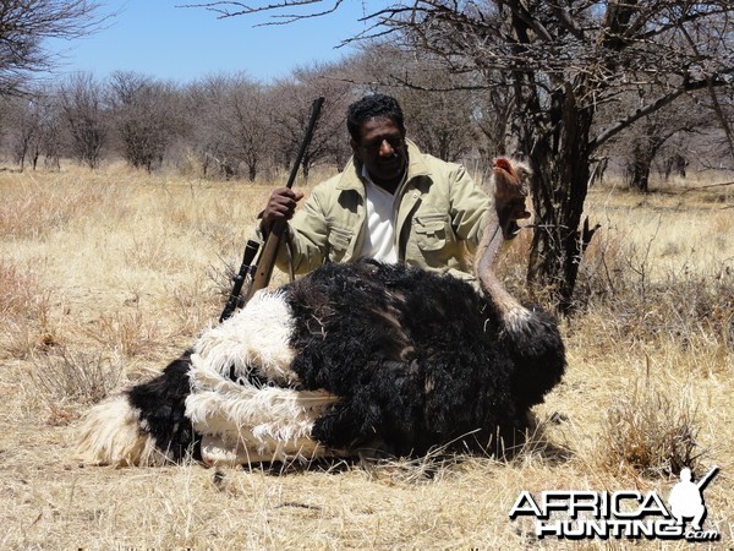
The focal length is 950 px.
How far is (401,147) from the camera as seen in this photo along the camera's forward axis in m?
4.25

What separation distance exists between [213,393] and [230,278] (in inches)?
127

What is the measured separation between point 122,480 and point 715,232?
9.02 m

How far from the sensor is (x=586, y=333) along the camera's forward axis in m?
5.00

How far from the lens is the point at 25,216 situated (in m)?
9.19

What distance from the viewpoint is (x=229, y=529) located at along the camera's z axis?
265cm

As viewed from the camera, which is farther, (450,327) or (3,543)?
(450,327)

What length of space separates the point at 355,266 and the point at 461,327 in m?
0.58

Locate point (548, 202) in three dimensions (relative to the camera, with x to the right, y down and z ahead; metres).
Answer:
(1.03, -0.41, 5.38)

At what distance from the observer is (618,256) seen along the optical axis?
6555 millimetres

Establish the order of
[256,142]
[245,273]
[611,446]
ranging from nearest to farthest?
[611,446] < [245,273] < [256,142]

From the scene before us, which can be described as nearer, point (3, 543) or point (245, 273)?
point (3, 543)

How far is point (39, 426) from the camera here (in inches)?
151

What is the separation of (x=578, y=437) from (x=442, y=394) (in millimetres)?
747

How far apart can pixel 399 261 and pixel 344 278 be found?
70 centimetres

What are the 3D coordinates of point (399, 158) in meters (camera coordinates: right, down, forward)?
(0.15, -0.53, 4.27)

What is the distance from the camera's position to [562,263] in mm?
5312

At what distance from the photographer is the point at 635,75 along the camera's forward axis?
455cm

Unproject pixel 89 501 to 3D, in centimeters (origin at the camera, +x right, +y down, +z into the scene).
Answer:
(-87, 71, 297)

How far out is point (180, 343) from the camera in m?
5.46

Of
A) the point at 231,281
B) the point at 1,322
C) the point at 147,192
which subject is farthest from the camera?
the point at 147,192

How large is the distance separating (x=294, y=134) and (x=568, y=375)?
22.8 meters

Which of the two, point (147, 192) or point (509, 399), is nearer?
point (509, 399)
